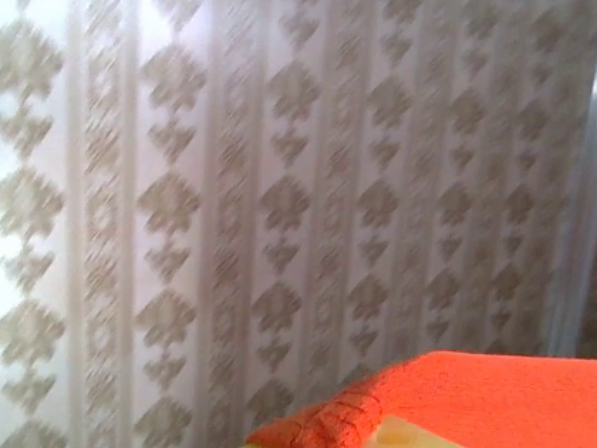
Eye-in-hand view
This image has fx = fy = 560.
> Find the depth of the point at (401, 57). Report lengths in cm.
72.0cm
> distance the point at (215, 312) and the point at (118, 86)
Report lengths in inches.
10.9in
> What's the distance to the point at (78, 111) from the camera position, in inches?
22.1in
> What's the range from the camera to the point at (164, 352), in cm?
65.5cm
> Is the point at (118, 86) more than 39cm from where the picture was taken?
Yes
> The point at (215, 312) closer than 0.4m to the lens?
No
